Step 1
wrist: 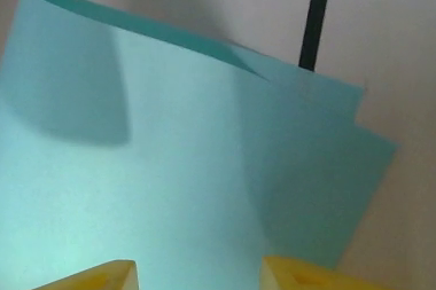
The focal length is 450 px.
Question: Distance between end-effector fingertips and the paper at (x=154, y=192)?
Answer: approximately 2.4 cm

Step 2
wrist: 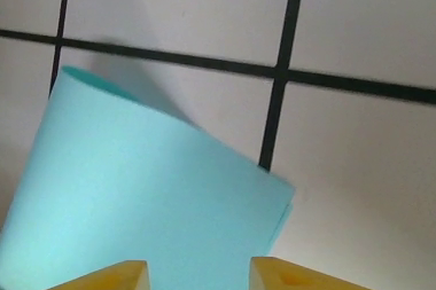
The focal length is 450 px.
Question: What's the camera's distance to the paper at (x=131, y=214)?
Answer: approximately 14.8 cm

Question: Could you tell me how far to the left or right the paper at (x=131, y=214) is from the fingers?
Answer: left by 2.1 cm

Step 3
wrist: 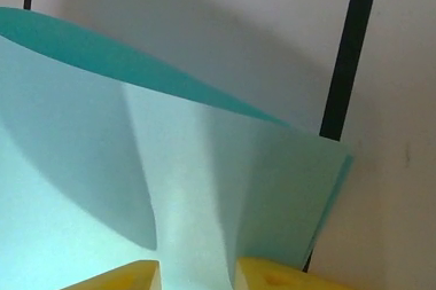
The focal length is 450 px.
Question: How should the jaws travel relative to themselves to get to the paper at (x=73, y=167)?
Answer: left by 2.8 cm; up by 1.6 cm; forward by 1.8 cm

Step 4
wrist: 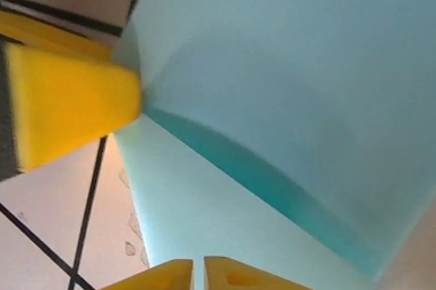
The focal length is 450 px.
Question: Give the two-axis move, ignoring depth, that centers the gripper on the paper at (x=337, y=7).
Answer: right by 3.6 cm; up by 4.5 cm

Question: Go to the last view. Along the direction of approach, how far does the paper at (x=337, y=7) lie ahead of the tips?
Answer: approximately 4.8 cm

